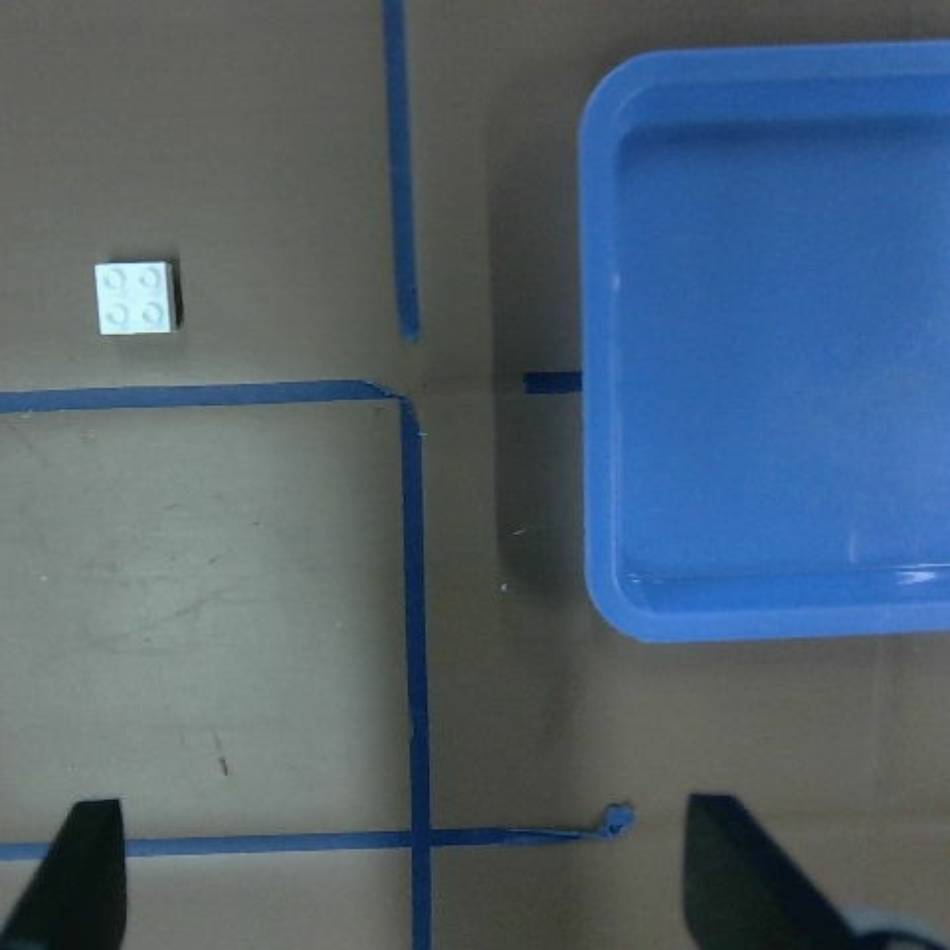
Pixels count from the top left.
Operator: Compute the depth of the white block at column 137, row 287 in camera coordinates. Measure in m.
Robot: 0.439 m
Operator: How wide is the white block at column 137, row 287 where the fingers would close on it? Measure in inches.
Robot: 1.4 in
